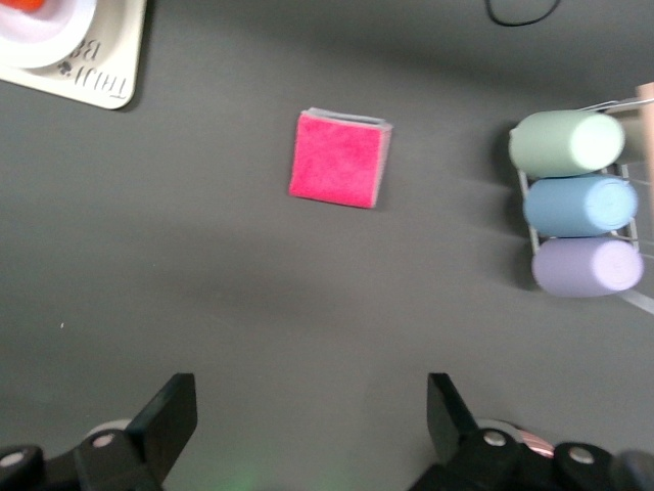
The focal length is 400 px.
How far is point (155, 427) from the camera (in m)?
0.12
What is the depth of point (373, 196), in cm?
54.8
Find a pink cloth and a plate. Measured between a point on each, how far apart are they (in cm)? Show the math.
Pink cloth: at (341, 148), depth ~ 53.7 cm
Plate: at (39, 38), depth ~ 55.8 cm
Difference across the image ~ 45.9 cm
Depth difference = 55.8 - 53.7 = 2.1 cm
Distance = sqrt(difference across the image**2 + depth difference**2) = sqrt(45.9**2 + 2.1**2) = 45.9 cm
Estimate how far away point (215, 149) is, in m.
0.57
